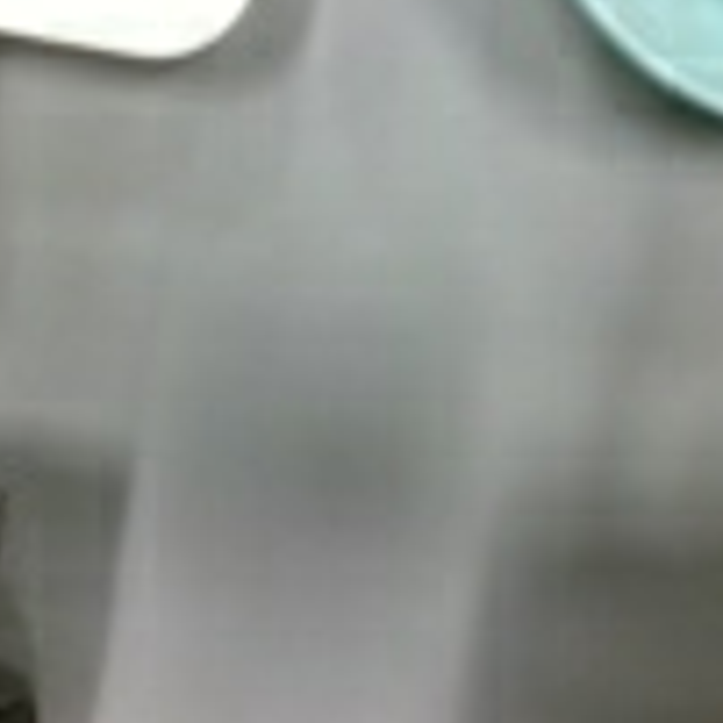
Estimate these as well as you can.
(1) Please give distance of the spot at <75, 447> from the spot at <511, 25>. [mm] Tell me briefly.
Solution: ~131mm
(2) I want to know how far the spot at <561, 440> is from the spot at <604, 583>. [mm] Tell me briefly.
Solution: 35mm or so.
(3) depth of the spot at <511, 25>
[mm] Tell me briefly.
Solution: 234mm or so.
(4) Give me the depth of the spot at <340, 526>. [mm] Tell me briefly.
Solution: About 244mm.
